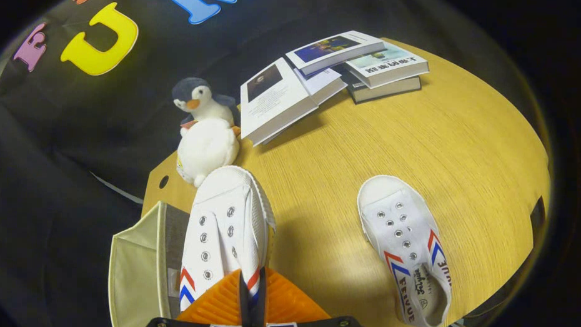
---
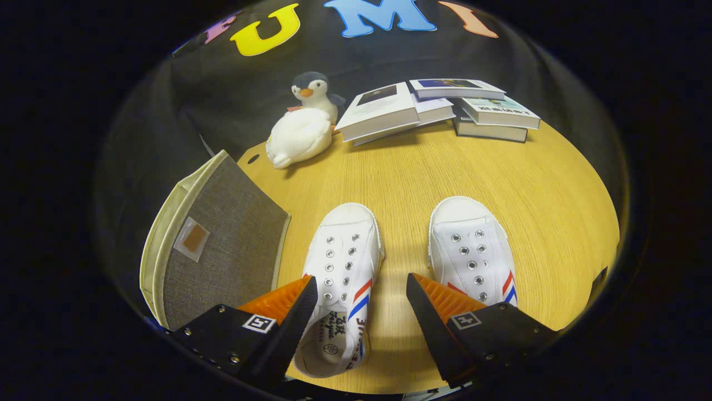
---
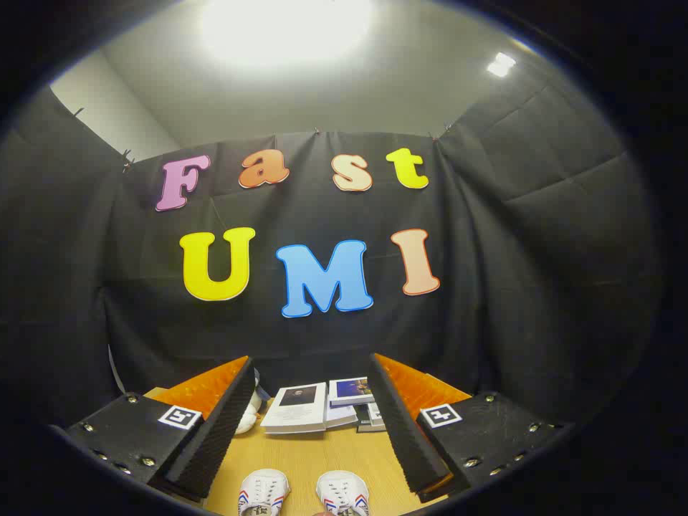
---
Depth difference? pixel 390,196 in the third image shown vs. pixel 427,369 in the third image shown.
My estimate is 15.7 cm.
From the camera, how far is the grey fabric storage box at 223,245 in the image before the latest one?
Roughly 16.2 cm.
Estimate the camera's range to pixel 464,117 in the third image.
90.2 cm.
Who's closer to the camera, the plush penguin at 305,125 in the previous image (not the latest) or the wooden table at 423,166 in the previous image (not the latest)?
Going with the wooden table.
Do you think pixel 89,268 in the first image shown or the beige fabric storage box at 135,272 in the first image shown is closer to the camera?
The beige fabric storage box at 135,272 in the first image shown sits closer.
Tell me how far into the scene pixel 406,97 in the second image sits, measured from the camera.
30.1 cm or so.
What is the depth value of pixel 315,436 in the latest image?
Looks like 43.9 cm.
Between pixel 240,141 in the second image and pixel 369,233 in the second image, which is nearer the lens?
That would be pixel 369,233 in the second image.
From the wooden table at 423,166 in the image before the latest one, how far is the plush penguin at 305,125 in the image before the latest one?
Looks like 26.6 cm.
